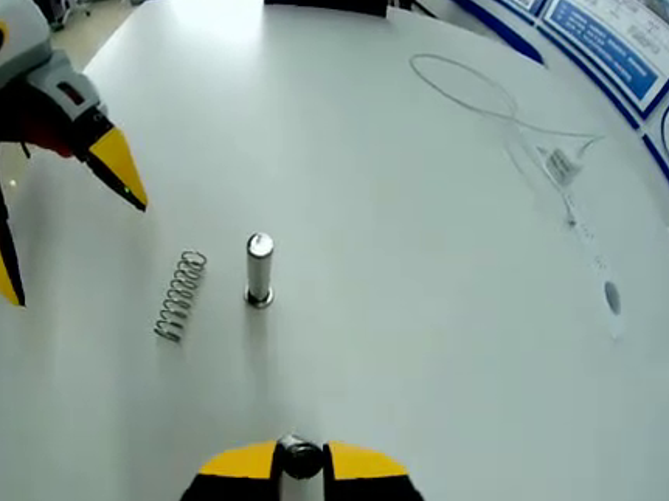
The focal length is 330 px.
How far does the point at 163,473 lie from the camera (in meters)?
0.123

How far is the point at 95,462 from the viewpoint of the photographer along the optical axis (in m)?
0.113

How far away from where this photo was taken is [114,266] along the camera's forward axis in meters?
0.174

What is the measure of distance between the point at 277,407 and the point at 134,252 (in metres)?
0.132

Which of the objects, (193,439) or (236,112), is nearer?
(193,439)

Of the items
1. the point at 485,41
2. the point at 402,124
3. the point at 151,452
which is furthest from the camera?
the point at 485,41

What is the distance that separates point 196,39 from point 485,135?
0.384 metres

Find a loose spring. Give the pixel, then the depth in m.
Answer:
(177, 295), 0.175 m

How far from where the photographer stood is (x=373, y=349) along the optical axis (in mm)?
185

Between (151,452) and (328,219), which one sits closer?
(151,452)

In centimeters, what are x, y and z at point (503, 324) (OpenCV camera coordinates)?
(12.7, 5.1, 21.6)

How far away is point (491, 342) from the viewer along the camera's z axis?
0.206 meters

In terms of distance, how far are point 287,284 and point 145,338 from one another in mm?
91

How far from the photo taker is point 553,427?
0.183 metres

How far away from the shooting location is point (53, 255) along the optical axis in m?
0.166

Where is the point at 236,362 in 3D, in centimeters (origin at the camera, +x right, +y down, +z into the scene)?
(-5.3, 6.0, 16.4)

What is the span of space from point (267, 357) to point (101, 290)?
113mm

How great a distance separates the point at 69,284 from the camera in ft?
0.524
